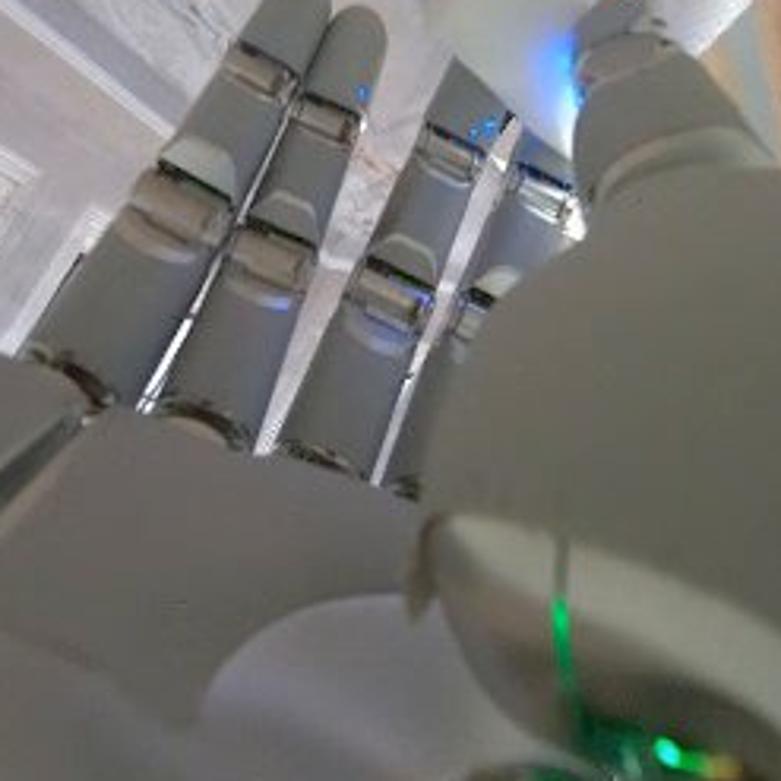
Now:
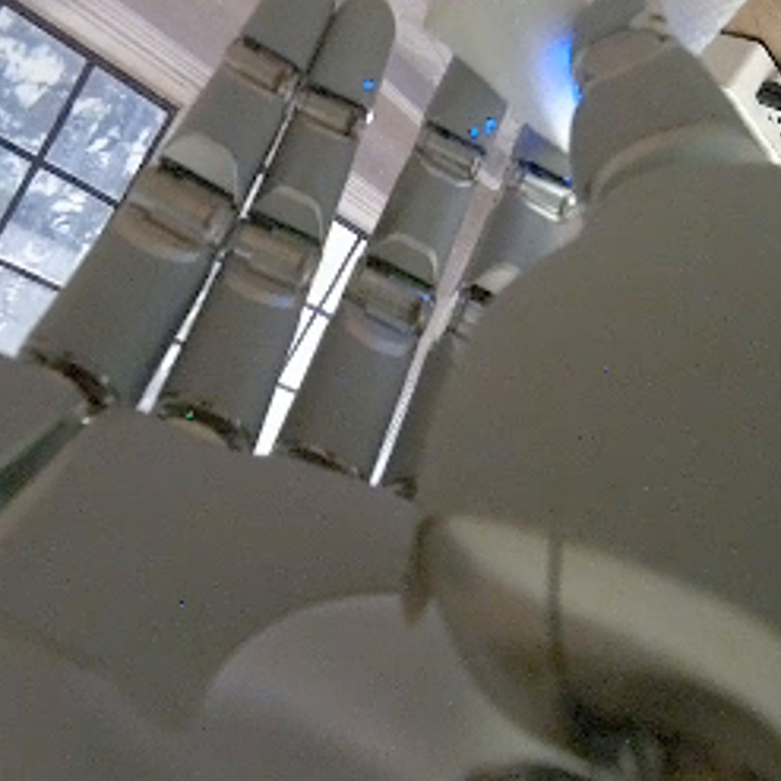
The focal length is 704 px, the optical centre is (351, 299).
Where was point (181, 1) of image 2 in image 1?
out of view
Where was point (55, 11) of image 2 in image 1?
out of view
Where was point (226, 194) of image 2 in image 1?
on the gripper
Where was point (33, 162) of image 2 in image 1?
out of view
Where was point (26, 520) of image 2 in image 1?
on the gripper
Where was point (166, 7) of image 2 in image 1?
out of view
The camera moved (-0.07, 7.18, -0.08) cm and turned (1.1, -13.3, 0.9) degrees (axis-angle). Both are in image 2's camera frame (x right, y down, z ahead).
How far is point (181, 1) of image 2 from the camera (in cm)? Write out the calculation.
Match in image 1: out of view, so can't triangulate
Depth ≈ 42.8 cm
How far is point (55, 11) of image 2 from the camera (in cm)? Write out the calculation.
Match in image 1: out of view, so can't triangulate
Depth ≈ 40.0 cm
